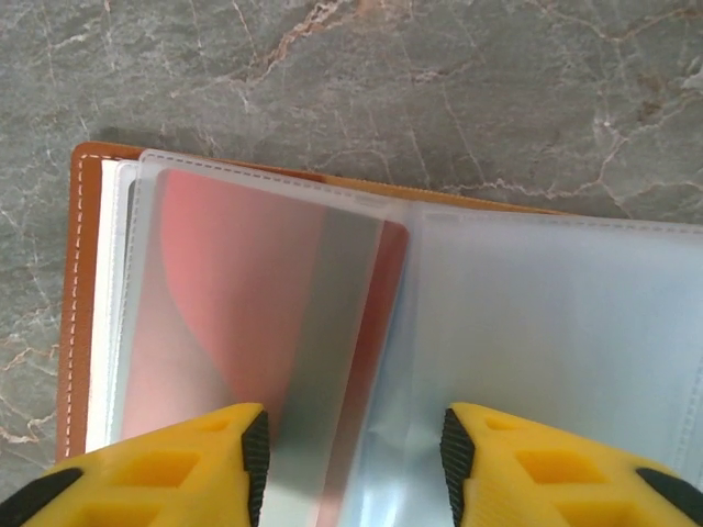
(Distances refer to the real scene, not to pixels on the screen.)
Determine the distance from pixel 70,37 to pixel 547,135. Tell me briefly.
Straight line: 10.8cm.
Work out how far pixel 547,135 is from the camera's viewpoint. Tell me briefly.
Roughly 8.6cm from the viewpoint.
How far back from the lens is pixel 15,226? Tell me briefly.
10.6cm, roughly.
